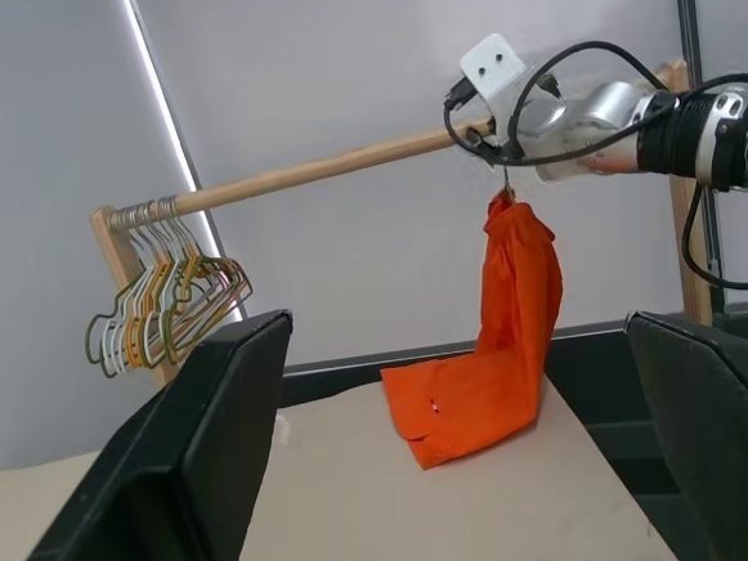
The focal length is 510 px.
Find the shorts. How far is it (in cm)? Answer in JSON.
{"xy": [496, 340], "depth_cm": 68.9}
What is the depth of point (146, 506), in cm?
6.1
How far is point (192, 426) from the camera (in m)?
0.064
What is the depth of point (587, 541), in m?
0.377
